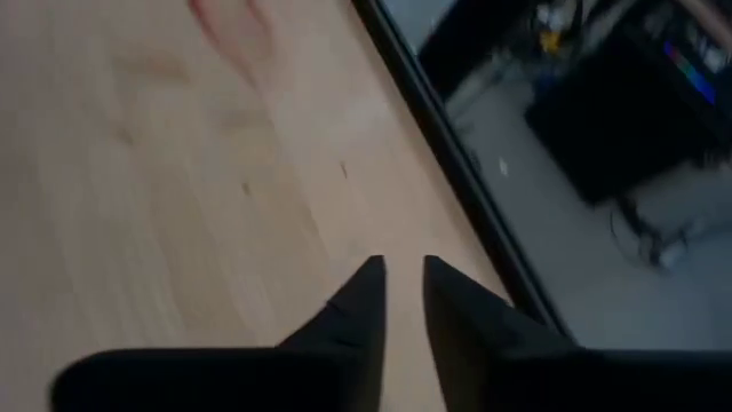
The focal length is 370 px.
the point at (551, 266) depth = 1.521 m.
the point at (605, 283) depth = 1.626 m.
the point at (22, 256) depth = 0.163 m.
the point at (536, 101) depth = 1.881 m.
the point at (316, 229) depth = 0.235 m.
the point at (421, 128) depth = 0.323 m.
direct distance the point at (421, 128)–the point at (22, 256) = 0.271 m.
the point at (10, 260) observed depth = 0.161 m.
